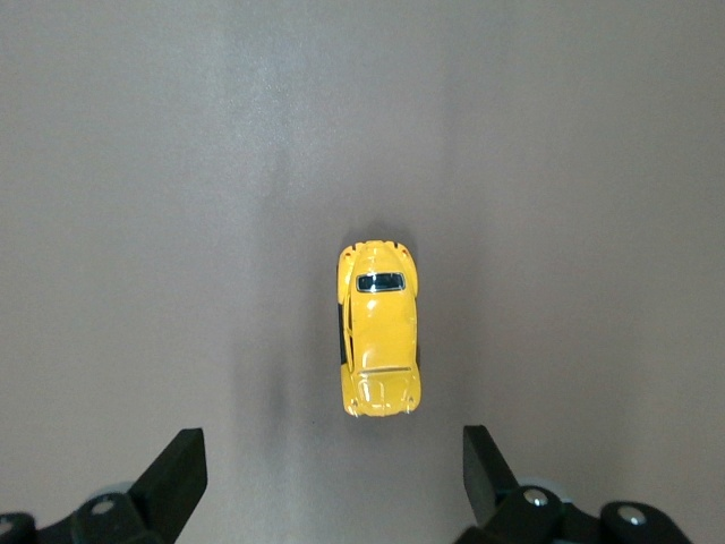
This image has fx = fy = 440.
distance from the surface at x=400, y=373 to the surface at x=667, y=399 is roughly 7.9 in
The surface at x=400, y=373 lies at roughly 10.3 in from the camera.
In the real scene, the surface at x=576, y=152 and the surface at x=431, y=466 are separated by 9.0 in, point to point.
